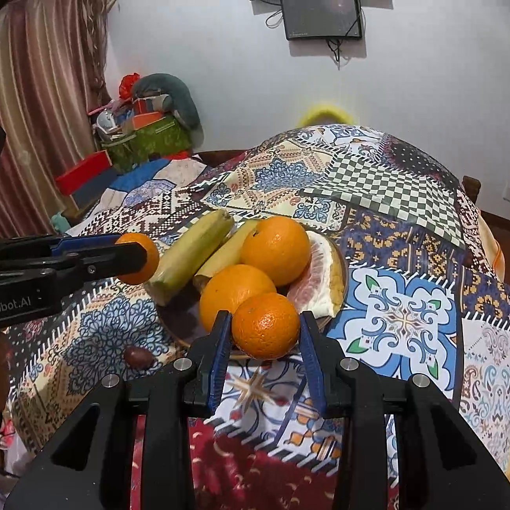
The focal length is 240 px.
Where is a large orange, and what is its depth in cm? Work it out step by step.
Pixel: (277, 246)
Edges: (253, 230), (305, 267)
Size in the image = sqrt((305 - 253)^2 + (267 - 230)^2) = 64 px
True size: about 5.6 cm
Depth = focal length * true size / size in the image = 240 * 5.6 / 64 = 21.0 cm
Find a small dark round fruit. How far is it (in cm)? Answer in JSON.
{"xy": [140, 358], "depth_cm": 17.5}
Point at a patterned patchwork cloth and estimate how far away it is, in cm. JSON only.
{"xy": [425, 307], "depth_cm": 19.4}
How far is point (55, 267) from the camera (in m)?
0.081
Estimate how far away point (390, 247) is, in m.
0.253
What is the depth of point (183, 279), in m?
0.210
